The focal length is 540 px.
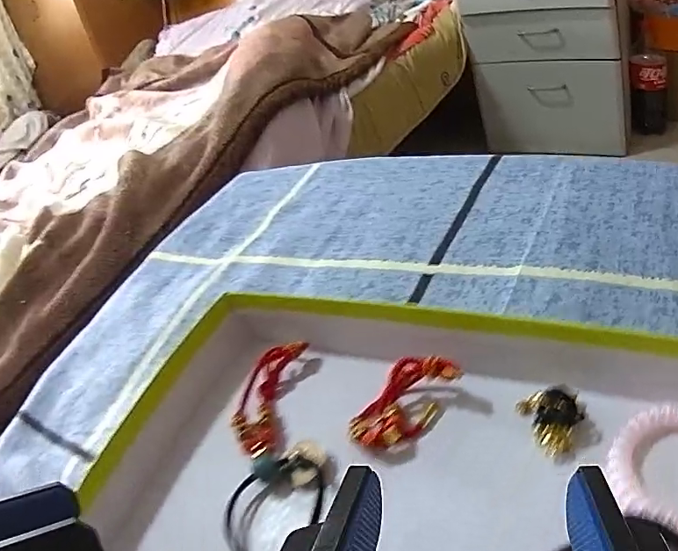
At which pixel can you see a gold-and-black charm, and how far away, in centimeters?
[555, 416], 17.8 centimeters

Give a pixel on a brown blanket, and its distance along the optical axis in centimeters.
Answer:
(123,170), 81.0 centimeters

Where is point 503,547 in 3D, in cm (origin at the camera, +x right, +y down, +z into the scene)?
(5.2, 9.1, 15.9)

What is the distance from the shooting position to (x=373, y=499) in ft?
0.353

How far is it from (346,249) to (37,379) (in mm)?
436

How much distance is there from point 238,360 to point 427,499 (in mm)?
140

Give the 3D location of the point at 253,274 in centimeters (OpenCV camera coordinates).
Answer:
(-5.7, -0.1, 35.4)

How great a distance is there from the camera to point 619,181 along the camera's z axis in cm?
29.3

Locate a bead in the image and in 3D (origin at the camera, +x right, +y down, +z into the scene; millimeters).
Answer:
[268,504], at (-33, 93, 210)

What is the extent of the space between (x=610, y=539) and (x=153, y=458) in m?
0.224

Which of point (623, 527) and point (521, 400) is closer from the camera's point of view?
point (623, 527)

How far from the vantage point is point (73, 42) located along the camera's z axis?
2.009 meters

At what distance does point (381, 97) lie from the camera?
1070 mm

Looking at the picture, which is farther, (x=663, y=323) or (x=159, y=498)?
(x=159, y=498)

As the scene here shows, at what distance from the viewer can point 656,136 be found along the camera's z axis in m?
1.253

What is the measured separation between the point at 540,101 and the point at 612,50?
0.774 ft

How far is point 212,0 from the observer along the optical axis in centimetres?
205.0

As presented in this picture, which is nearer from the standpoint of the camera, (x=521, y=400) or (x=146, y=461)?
(x=521, y=400)

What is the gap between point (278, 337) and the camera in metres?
0.283

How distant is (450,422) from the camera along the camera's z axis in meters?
0.208
